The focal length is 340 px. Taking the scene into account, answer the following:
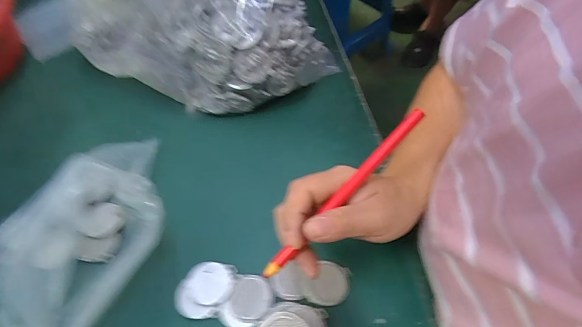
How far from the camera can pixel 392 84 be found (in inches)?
51.07

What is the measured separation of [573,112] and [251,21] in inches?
11.18

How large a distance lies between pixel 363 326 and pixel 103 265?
0.263 m

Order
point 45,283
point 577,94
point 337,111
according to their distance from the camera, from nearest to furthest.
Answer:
1. point 577,94
2. point 45,283
3. point 337,111

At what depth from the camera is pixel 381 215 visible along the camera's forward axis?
0.238 m

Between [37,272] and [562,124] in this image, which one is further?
[37,272]

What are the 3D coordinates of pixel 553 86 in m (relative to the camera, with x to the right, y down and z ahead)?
(0.139, -0.041, 0.181)

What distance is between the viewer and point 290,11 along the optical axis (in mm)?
393

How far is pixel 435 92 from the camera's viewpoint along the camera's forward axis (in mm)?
349

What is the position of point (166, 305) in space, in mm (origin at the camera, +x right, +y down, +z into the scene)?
(-122, 139, 336)

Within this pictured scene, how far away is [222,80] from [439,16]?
124.9 cm

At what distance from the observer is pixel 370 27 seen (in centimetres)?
123.7

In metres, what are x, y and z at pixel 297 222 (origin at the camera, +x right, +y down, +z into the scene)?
(0.004, 0.040, 0.230)

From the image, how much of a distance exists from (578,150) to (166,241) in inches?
13.30

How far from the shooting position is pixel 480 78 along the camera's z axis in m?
0.251

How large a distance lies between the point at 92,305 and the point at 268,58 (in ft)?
0.979

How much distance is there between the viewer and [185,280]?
0.337m

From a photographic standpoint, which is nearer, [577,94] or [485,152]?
[577,94]

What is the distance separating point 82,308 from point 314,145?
28.9cm

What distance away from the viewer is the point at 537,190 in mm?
187

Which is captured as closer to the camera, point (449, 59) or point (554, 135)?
point (554, 135)

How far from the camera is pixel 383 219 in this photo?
9.38 inches

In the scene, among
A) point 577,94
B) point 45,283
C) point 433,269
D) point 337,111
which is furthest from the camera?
point 337,111
